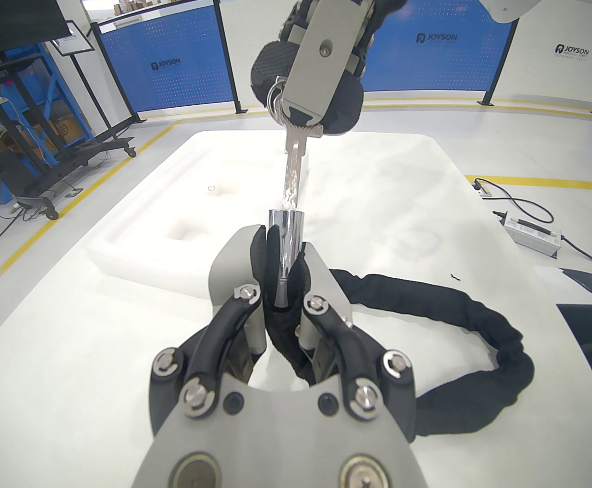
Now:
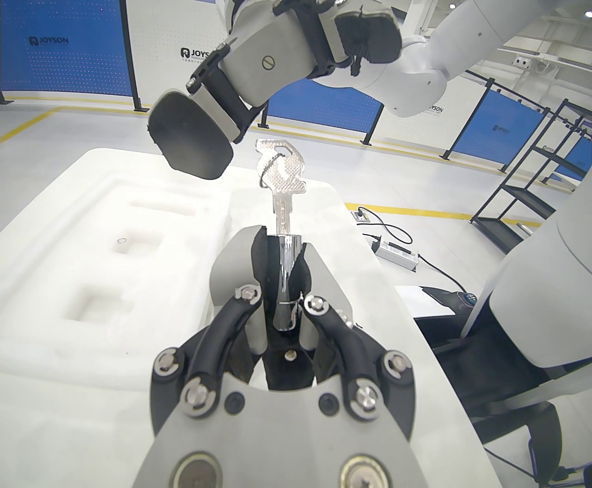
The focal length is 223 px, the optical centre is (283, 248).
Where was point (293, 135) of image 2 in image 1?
[391, 108]
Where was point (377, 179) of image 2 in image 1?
[502, 145]
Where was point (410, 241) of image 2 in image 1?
[549, 219]
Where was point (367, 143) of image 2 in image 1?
[487, 103]
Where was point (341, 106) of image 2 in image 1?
[449, 64]
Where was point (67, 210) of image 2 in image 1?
[174, 168]
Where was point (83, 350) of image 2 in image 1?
[173, 257]
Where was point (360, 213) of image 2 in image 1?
[477, 186]
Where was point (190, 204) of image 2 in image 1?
[269, 160]
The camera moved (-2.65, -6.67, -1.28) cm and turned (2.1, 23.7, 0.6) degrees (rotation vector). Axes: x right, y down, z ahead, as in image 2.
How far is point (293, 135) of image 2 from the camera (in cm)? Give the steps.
Match in image 1: (391, 108)
Lens distortion: small
With the camera's turn undone = (391, 108) rotated by (-2.1, -23.7, -0.6) degrees = (289, 131)
Disparity in x = 289 - 293 = -4 px, too small to triangulate
Estimated depth ≈ 274.6 cm
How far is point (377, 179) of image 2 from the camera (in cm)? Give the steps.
Match in image 1: (502, 145)
Lens distortion: too large to triangulate
Estimated depth ≈ 226.9 cm
